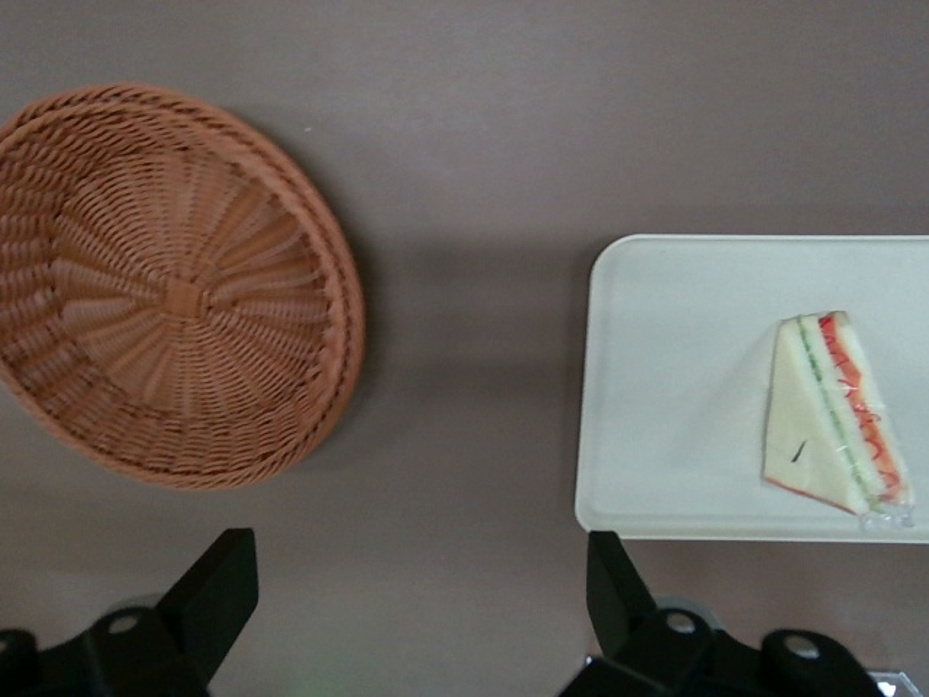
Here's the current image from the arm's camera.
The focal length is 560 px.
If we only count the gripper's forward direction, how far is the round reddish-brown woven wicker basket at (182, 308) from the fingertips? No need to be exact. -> 11 inches.
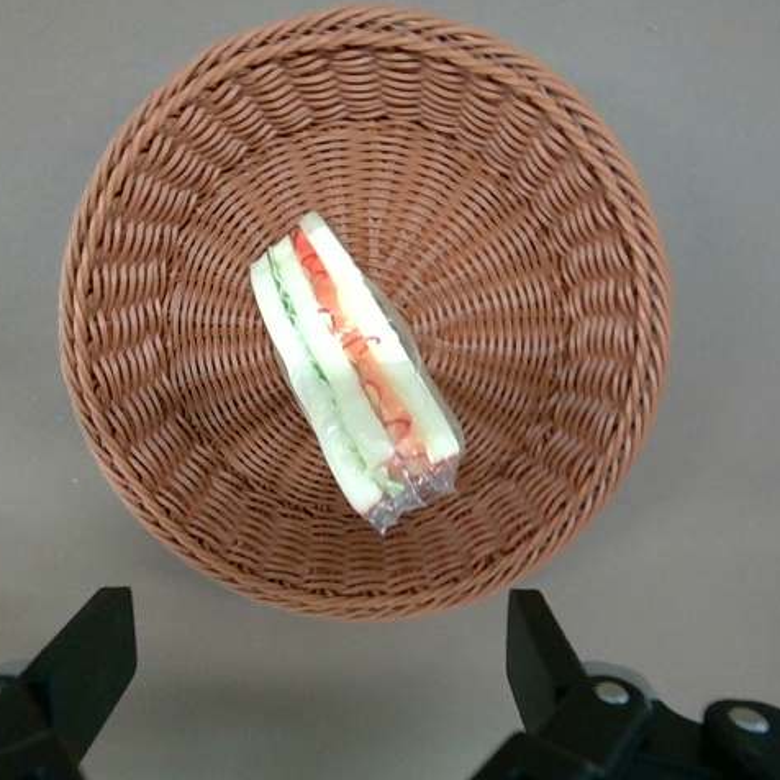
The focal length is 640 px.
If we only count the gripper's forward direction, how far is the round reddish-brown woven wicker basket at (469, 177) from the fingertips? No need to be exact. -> 7 inches.
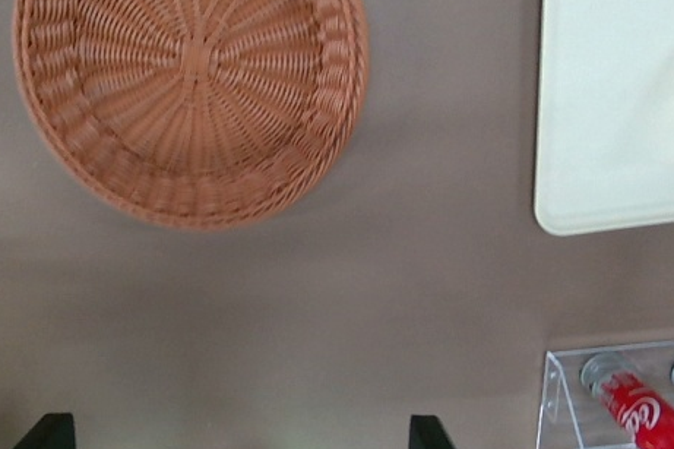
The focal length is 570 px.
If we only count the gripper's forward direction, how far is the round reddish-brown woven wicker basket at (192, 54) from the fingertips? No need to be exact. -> 15 inches.
